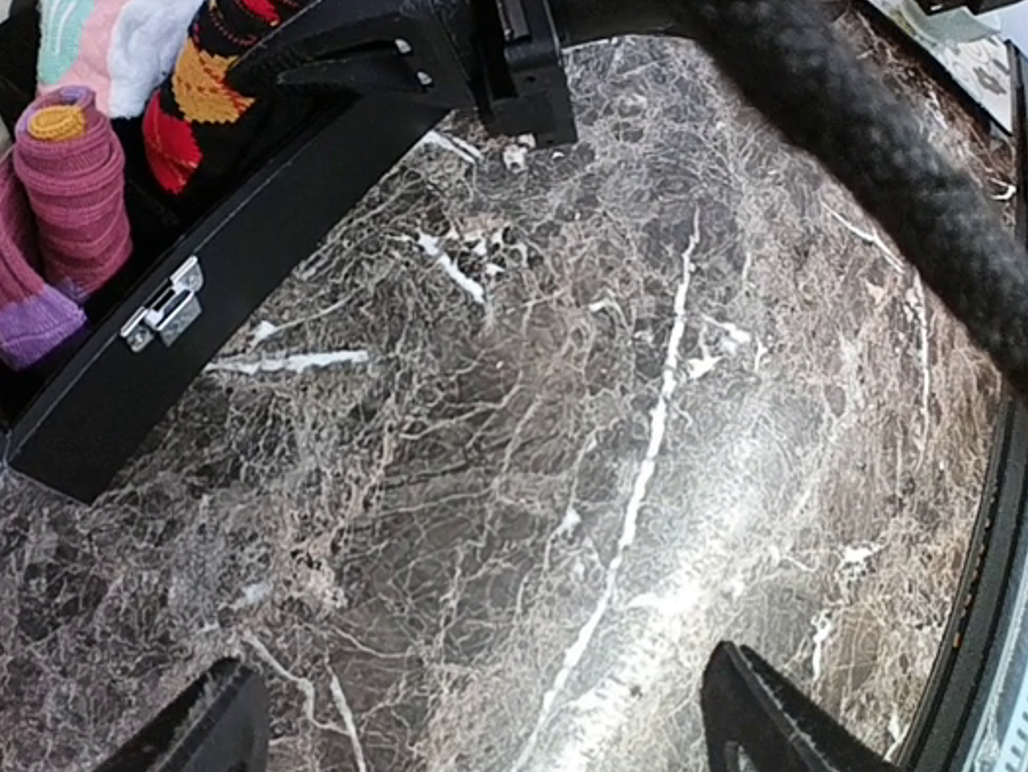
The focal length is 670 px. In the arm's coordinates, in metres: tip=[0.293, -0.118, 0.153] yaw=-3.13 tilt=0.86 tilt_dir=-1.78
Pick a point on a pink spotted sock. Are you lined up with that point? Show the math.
Pink spotted sock: at (69, 157)
Spot straight below the gripper: (389, 651)
Offset right in the image ≈ -0.106 m
Offset up in the image ≈ 0.124 m
Image right, in the arm's axes = (cos(yaw), sin(yaw)) = (cos(-3.13), sin(-3.13)) = (-1.000, -0.012)
Image up, in the arm's axes = (-sin(yaw), cos(yaw)) = (0.012, -1.000)
Move = offset right * image right + offset up * image up = -0.106 * (-1.000, -0.012) + 0.124 * (0.012, -1.000) = (0.107, -0.123) m
New position = tip + move = (0.293, -0.118) + (0.107, -0.123) = (0.400, -0.241) m
Distance to move = sqrt(0.107^2 + (-0.123)^2) = 0.163 m
Lined up (within 0.02 m)? 0.163 >= 0.02, so no
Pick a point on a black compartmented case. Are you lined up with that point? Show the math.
Black compartmented case: at (65, 423)
Spot straight below the gripper: (389, 651)
Offset right in the image ≈ -0.100 m
Offset up in the image ≈ 0.058 m
Image right, in the arm's axes = (cos(yaw), sin(yaw)) = (cos(-3.13), sin(-3.13)) = (-1.000, -0.012)
Image up, in the arm's axes = (-sin(yaw), cos(yaw)) = (0.012, -1.000)
Move = offset right * image right + offset up * image up = -0.100 * (-1.000, -0.012) + 0.058 * (0.012, -1.000) = (0.101, -0.057) m
New position = tip + move = (0.293, -0.118) + (0.101, -0.057) = (0.394, -0.175) m
Distance to move = sqrt(0.101^2 + (-0.057)^2) = 0.116 m
Lined up (within 0.02 m)? 0.116 >= 0.02, so no
